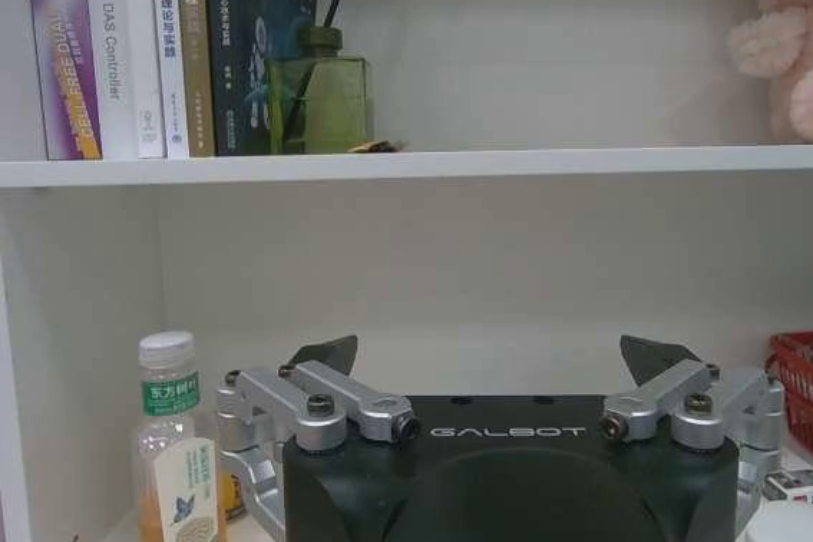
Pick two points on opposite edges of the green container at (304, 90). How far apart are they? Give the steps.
Actual span ≈ 9.1 cm
Edge pixels: (269, 92), (369, 88)
Span in the image = √((369 - 269)² + (92 - 88)²) = 100 px
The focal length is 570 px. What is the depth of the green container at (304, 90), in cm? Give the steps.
Distance = focal length × actual span / span in the image = 570 × 9.1 / 100 = 51.9 cm
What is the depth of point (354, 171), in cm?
41.3
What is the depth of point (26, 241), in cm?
43.0
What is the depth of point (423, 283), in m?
0.670
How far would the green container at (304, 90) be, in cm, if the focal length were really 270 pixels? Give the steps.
Distance = focal length × actual span / span in the image = 270 × 9.1 / 100 = 24.6 cm
